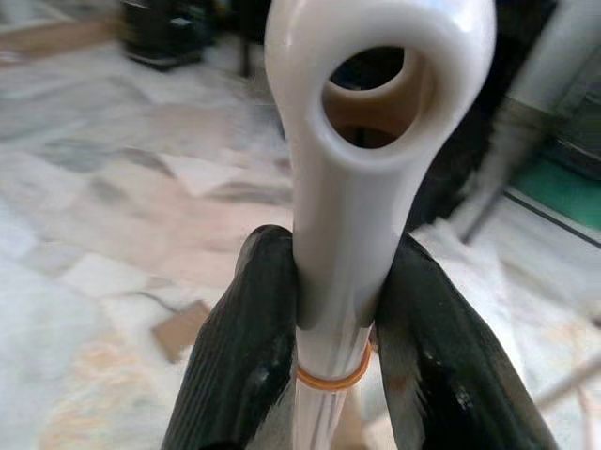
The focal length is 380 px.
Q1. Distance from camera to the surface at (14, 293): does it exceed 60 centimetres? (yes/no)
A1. Yes

